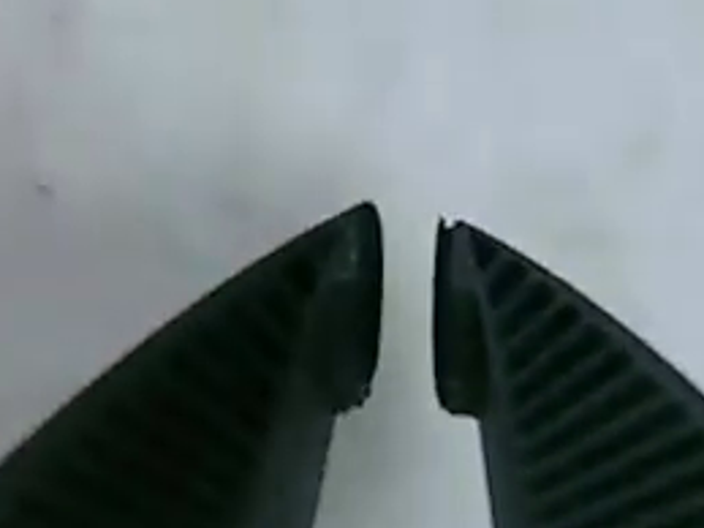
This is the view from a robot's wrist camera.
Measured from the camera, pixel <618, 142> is 183 millimetres away.
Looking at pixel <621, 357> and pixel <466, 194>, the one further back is pixel <466, 194>.
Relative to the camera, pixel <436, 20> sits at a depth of 182 millimetres.
